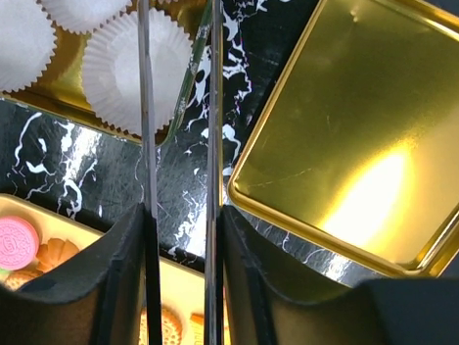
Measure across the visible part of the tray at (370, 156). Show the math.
Actual size ~ 18.2 cm
Opposite edges: (334, 251), (446, 12)
Apparent size = sqrt((446 - 334)**2 + (251 - 12)**2) = 264 px
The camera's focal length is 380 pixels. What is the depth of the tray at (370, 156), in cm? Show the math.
Depth = focal length * actual size / apparent size = 380 * 18.2 / 264 = 26.2 cm
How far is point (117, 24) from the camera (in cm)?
24.5
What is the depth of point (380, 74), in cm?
26.5
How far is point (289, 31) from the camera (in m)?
0.26
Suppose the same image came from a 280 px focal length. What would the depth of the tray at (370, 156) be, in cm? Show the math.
Depth = focal length * actual size / apparent size = 280 * 18.2 / 264 = 19.3 cm
